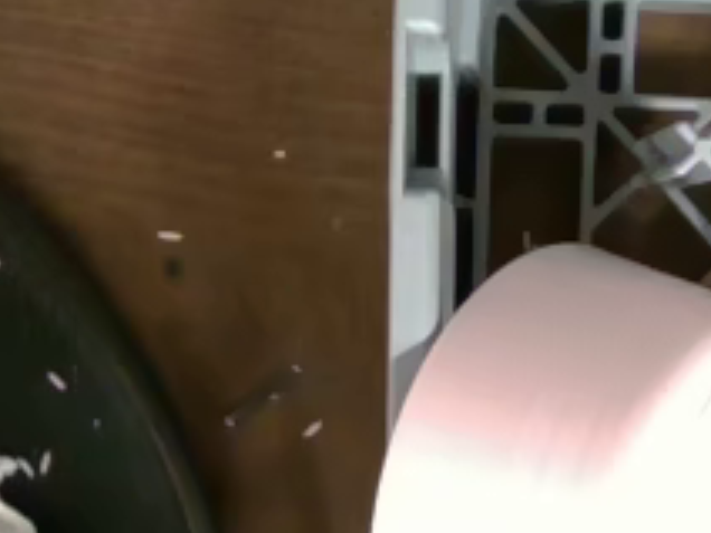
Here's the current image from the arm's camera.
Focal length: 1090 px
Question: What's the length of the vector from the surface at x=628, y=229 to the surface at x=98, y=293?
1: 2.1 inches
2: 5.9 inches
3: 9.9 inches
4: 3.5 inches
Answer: 2

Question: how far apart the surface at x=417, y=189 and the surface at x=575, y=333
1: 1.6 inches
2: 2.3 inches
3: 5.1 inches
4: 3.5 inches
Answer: 1

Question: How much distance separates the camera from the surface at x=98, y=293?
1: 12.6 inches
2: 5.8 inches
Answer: 1

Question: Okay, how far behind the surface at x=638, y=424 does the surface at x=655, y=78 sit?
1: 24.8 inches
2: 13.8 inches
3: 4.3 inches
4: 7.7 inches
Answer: 3

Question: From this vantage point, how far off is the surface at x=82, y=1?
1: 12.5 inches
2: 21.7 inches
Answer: 1

